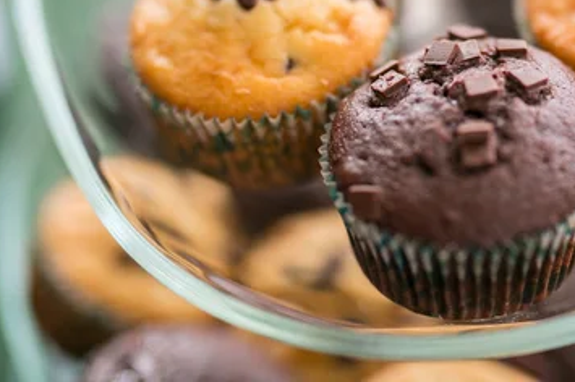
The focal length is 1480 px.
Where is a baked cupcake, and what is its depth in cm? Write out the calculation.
Position in the image: (468, 175)
Edges: (417, 311), (517, 42)
Apparent size = √((517 − 417)² + (311 − 42)²) = 287 px
Actual size ≈ 6.6 cm
Distance = focal length × actual size ÷ apparent size = 1480 × 6.6 ÷ 287 = 34.0 cm
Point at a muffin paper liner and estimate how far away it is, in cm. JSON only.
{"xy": [468, 266], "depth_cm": 33.5}
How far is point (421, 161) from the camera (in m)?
0.335
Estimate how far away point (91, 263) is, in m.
0.446
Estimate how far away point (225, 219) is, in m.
0.437
